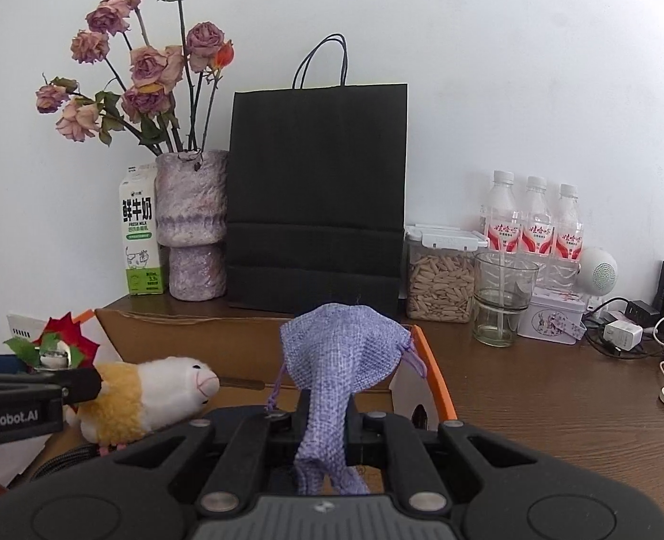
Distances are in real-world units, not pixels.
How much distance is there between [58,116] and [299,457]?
0.968m

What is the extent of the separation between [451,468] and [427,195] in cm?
51.8

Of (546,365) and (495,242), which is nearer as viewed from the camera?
(546,365)

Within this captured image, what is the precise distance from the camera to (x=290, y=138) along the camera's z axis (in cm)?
46.3

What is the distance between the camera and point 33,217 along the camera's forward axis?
27.84 inches

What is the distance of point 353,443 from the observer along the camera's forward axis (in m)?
0.086

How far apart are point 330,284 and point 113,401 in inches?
13.32

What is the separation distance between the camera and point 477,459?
64 millimetres

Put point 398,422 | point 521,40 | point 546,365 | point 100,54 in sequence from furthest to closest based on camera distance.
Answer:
point 521,40 → point 100,54 → point 546,365 → point 398,422

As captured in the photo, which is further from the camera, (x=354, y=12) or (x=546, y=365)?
(x=354, y=12)

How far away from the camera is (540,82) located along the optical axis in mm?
460

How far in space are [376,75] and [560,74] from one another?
326 mm

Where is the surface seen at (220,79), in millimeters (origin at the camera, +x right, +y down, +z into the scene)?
(-193, -345, 543)

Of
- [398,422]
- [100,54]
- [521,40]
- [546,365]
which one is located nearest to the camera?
[398,422]

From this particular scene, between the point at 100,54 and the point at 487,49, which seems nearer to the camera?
the point at 100,54

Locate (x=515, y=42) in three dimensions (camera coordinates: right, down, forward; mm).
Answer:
(309, -399, 450)

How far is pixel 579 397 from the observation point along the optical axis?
0.955 feet

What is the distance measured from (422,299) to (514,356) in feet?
0.494

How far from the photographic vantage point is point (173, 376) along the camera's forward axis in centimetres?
22.9

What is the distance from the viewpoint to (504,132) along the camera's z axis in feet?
1.628

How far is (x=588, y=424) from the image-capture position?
0.247 metres

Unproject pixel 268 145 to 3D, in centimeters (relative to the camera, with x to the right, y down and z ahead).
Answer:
(-8.7, -17.5, 46.9)

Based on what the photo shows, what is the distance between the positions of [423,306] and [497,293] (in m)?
0.108
